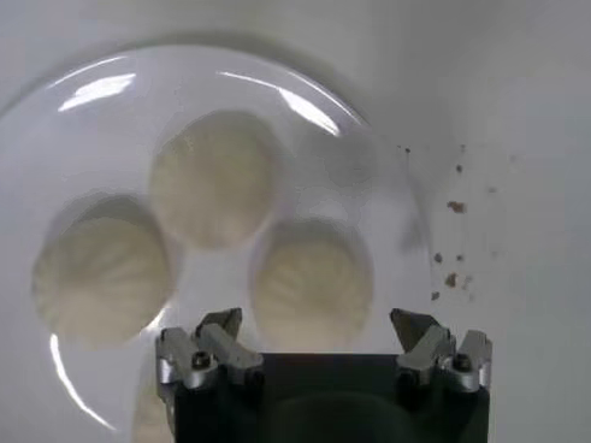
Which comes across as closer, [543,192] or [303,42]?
[303,42]

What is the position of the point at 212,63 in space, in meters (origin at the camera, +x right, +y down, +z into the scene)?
(-0.053, -0.100, 0.254)

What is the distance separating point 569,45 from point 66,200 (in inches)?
15.61

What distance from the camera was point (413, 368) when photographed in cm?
14.9

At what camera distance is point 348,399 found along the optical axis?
13.7cm

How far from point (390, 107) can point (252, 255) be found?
15.0 centimetres

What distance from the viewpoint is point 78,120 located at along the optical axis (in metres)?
0.25

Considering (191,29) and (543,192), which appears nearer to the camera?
(191,29)

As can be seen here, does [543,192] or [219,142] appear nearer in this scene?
[219,142]

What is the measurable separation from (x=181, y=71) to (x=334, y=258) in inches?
6.31

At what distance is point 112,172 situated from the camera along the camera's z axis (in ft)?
0.86

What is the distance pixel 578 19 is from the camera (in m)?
0.32

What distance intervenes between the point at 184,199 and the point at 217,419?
172mm

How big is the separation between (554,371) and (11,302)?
404 mm

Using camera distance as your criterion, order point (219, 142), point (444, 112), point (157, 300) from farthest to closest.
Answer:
point (444, 112)
point (219, 142)
point (157, 300)

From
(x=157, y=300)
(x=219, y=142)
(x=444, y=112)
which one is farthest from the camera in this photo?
(x=444, y=112)

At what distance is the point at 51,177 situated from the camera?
0.25 meters

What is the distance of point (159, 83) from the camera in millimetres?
255

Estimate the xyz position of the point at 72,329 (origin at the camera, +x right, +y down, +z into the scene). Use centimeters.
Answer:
(-12.6, 6.1, 22.4)

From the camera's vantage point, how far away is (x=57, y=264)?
22.3 cm

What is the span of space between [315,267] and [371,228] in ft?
0.16

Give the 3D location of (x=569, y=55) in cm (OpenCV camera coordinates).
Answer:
(22.2, -13.4, 31.9)

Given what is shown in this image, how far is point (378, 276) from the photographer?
28.7 cm
